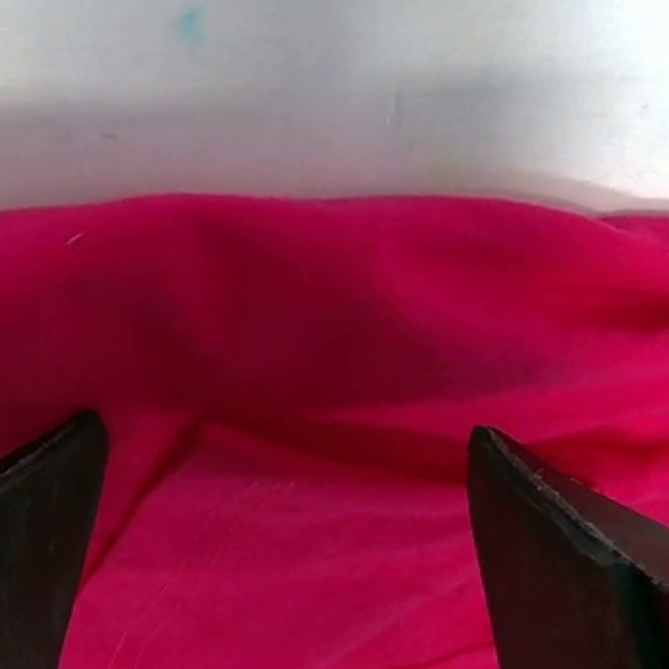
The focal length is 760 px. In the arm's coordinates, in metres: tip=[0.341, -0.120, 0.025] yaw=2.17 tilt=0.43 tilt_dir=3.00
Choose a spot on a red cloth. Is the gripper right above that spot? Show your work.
Red cloth: at (336, 519)
Where the gripper would land: (271, 409)
Offset right in the image ~ 0.015 m
Offset up in the image ~ -0.035 m
Image right, in the arm's axes = (cos(yaw), sin(yaw)) = (cos(2.17), sin(2.17)) = (-0.564, 0.826)
Image up, in the arm's axes = (-sin(yaw), cos(yaw)) = (-0.826, -0.564)
Move = offset right * image right + offset up * image up = 0.015 * (-0.564, 0.826) + (-0.035) * (-0.826, -0.564) = (0.020, 0.032) m
Goal = tip + move = (0.341, -0.120) + (0.020, 0.032) = (0.361, -0.088) m
Length of the move = sqrt(0.020**2 + 0.032**2) = 0.038 m
Lined up (within 0.02 m)? 0.038 >= 0.02, so no
